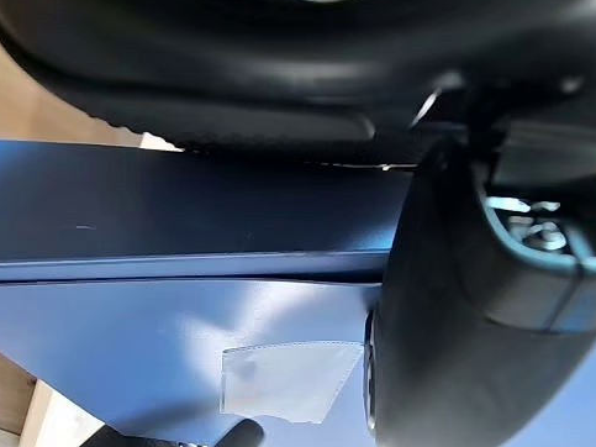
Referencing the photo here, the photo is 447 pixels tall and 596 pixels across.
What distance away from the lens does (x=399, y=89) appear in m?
0.052

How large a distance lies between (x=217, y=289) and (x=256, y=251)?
0.56 inches

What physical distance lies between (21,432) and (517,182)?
602 mm

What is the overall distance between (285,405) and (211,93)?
0.398 feet

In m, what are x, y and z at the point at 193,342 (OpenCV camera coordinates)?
(-0.030, 0.034, 0.105)

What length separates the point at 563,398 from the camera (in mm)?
127

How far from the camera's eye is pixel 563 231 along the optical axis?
4.6 centimetres

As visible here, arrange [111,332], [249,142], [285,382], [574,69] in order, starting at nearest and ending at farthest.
[574,69] < [249,142] < [111,332] < [285,382]

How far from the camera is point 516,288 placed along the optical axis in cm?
4.3

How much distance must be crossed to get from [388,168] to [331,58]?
0.173 ft

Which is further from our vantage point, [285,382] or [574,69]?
[285,382]

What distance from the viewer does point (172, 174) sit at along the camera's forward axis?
9.2 centimetres

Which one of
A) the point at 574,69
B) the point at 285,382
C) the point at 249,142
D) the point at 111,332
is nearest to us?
the point at 574,69

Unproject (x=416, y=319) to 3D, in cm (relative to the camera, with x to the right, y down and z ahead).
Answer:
(1.9, 1.5, 5.6)

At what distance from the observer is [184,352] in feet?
0.357

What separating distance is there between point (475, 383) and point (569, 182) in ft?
0.105

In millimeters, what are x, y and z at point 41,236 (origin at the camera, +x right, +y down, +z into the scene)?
(-50, 3, 78)

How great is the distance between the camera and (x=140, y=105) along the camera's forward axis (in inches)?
2.45

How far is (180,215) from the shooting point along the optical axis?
0.272 feet

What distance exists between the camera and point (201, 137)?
7.4 cm

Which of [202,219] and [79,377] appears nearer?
[202,219]

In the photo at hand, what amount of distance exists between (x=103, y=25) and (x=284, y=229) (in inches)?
1.83

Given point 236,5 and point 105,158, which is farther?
point 105,158
